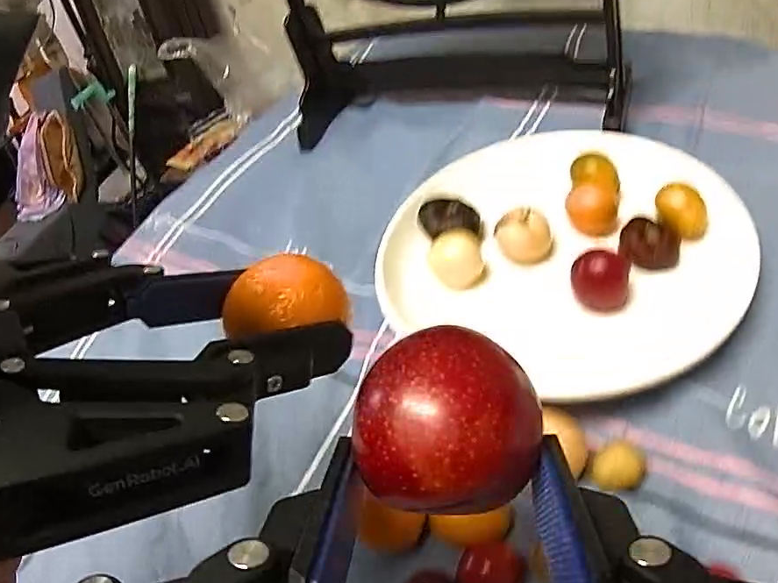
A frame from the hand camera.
The red apple has a width of 39 millimetres.
